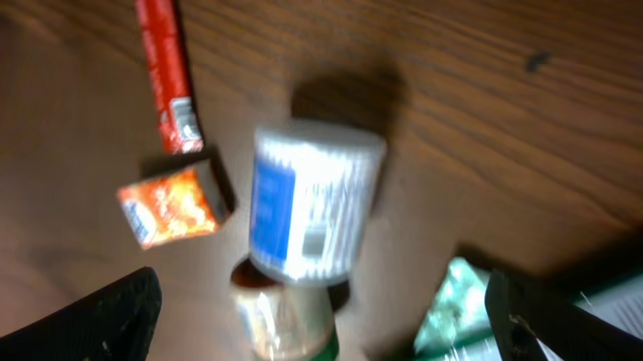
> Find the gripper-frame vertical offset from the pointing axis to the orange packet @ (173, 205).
down by 4.7 centimeters
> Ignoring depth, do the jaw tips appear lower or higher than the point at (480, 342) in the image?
higher
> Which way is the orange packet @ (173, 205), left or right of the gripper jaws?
left
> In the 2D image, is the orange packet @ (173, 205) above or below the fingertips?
above
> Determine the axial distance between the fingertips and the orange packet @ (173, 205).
13.9 centimeters
